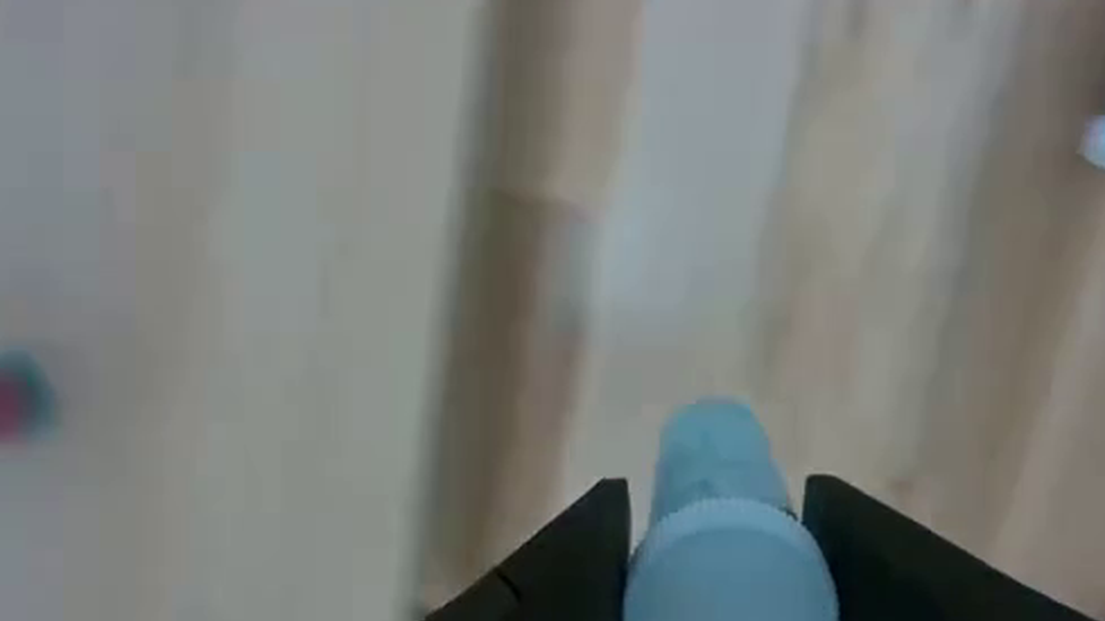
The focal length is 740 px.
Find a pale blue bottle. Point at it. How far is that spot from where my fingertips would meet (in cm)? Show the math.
Where the fingertips would meet: pixel (716, 512), depth ≈ 11.0 cm
Pale blue bottle: pixel (721, 567), depth ≈ 8.2 cm
Forward = object depth - fingertip depth = 8.2 - 11.0 = -2.8 cm
Right of the fingertips ≈ -0.2 cm
Down from the fingertips ≈ 0.1 cm
Straight-line distance = √(forward² + right² + down²) = √((-2.8)² + (-0.2)² + 0.1²) = 2.8 cm
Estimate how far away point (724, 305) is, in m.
0.20
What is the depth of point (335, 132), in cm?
15.9
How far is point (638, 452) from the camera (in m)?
0.21
